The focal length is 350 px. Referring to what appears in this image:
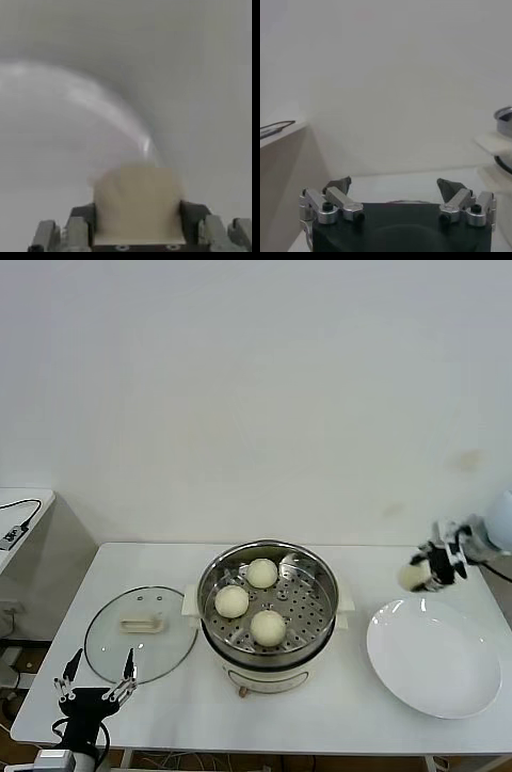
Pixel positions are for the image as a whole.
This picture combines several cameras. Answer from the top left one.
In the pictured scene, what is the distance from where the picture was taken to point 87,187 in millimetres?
382

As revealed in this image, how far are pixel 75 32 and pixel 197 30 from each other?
0.156m

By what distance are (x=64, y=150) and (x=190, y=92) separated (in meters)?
0.172

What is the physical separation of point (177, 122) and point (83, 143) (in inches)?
4.78

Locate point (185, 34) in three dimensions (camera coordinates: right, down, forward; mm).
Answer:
(73, -113, 438)

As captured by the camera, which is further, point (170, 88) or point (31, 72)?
point (170, 88)

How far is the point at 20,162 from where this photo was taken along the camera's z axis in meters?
0.360

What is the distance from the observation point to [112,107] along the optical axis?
378 mm

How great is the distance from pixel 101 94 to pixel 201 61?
147mm

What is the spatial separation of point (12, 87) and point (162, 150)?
0.607 feet

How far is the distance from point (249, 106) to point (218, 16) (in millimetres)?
124

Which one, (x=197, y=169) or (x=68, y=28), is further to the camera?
(x=197, y=169)

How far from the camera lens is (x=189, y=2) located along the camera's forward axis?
44.2cm

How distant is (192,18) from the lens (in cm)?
44.3

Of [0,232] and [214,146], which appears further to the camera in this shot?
[214,146]

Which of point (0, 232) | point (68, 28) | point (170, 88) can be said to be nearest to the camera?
point (0, 232)

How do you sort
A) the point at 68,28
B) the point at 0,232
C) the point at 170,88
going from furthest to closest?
1. the point at 170,88
2. the point at 68,28
3. the point at 0,232

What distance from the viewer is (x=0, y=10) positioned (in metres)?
0.362

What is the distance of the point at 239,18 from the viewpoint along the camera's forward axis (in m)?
0.468

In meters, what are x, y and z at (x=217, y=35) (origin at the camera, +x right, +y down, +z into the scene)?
(0.117, -0.116, 0.455)

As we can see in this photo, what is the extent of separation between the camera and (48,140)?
1.211 feet

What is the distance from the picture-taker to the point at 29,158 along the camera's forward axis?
36.3 centimetres

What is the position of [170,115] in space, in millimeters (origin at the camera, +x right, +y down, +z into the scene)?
(53, -12, 426)
